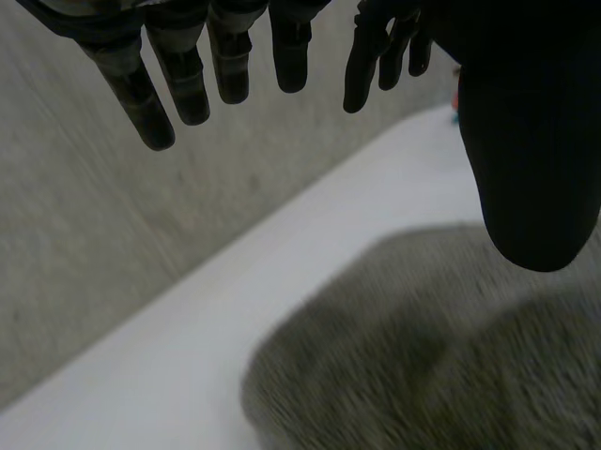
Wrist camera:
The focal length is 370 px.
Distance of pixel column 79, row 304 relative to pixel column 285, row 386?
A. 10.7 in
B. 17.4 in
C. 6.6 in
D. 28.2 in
B
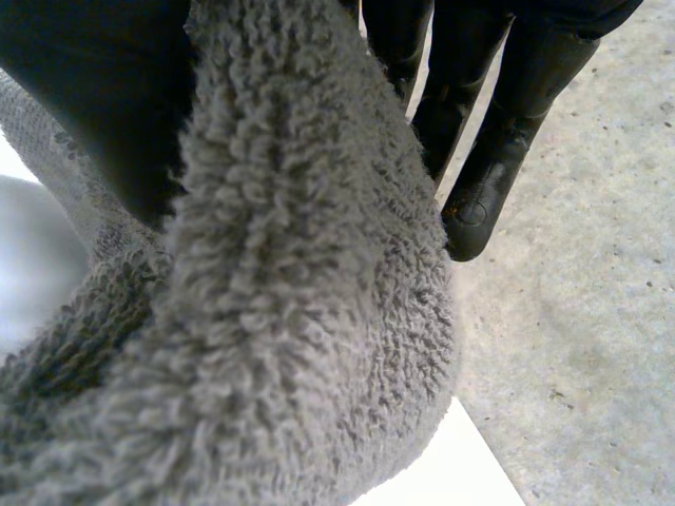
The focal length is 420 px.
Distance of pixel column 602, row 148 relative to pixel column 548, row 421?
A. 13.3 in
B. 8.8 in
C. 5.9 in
A
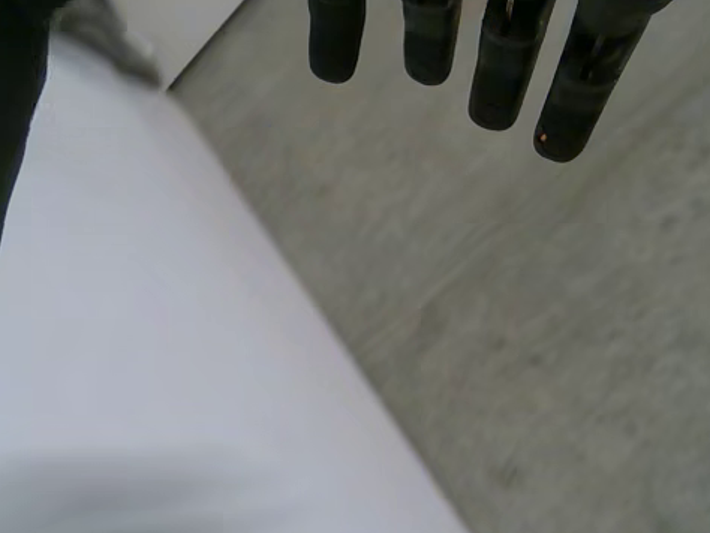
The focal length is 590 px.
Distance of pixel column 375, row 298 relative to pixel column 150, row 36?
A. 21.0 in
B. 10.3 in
A
